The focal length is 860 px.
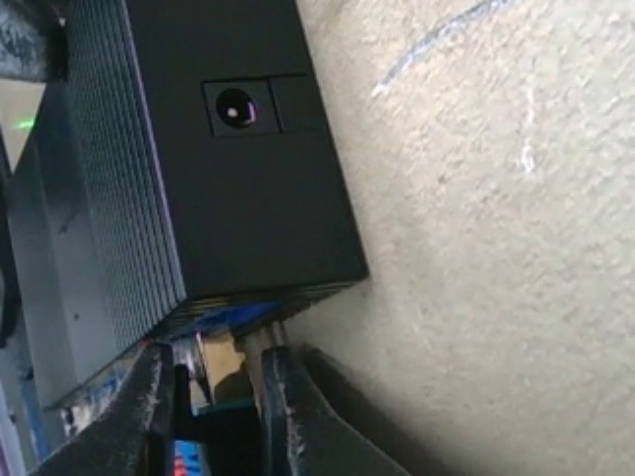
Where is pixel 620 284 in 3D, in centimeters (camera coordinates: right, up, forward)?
(3.0, -0.5, 8.8)

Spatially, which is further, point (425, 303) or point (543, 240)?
point (425, 303)

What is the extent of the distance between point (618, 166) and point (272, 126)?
5.5cm

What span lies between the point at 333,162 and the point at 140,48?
33mm

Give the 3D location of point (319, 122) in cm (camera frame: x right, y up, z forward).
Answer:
(0.0, 1.7, 13.0)

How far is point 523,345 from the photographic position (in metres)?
0.101

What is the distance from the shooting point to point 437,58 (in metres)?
0.109

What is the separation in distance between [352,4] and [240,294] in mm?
44

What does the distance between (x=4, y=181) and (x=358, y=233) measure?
1.015 feet

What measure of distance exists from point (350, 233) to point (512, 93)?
0.119ft

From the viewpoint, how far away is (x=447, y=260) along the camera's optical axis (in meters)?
0.111

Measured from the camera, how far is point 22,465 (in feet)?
1.460

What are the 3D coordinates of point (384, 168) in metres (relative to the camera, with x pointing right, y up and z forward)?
(0.009, 0.010, 0.122)

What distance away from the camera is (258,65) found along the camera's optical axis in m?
0.129

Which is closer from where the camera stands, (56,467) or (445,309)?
(56,467)

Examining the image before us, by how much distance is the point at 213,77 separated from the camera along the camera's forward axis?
0.126m

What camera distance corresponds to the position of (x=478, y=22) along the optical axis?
10.1 cm

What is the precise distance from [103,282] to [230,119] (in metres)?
0.045

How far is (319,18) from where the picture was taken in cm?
13.1

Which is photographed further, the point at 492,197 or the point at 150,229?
the point at 150,229

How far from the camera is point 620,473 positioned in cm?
9.1
